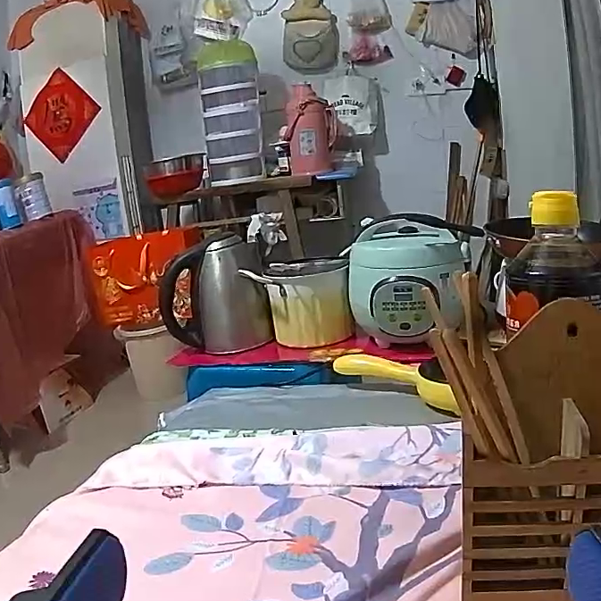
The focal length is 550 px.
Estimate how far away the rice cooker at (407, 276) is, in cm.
97.6
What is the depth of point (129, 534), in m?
0.457
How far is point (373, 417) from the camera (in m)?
0.714
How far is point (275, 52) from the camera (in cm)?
211.6
